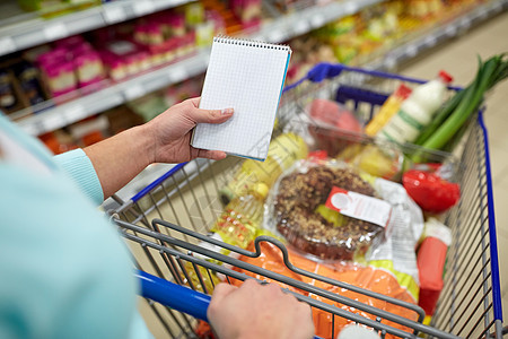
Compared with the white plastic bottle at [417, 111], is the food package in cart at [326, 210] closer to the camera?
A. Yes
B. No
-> A
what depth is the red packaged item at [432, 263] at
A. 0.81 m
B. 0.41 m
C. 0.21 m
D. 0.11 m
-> A
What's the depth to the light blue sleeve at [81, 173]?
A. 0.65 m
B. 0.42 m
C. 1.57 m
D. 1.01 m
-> A
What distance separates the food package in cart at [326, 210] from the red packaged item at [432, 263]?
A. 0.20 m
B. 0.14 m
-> A
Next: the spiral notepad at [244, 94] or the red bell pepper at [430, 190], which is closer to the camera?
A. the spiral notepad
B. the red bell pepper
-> A
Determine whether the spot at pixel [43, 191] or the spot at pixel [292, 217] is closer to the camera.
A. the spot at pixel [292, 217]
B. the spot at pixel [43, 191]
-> B
